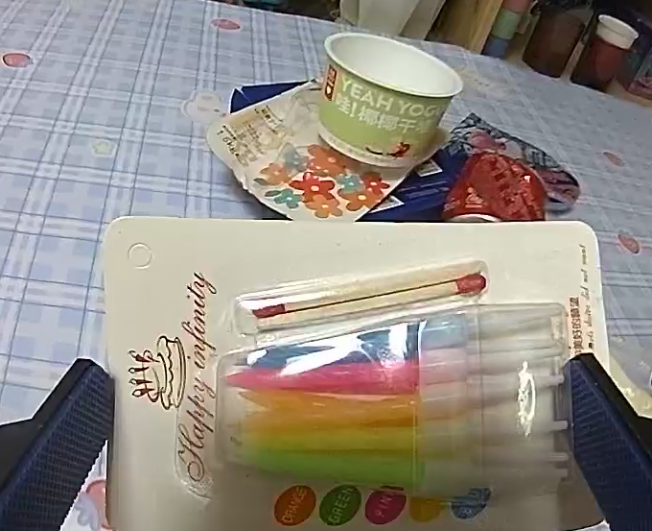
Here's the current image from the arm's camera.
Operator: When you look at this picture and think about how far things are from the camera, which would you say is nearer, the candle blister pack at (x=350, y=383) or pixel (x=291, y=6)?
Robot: the candle blister pack at (x=350, y=383)
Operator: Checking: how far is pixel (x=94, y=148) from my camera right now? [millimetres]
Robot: approx. 384 mm
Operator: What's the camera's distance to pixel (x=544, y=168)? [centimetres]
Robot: approx. 49.4 cm
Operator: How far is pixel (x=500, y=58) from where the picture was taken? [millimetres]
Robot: approx. 765 mm
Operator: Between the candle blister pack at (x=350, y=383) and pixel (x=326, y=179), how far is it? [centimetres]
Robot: approx. 25.2 cm
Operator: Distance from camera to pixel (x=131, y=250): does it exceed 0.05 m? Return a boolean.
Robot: true
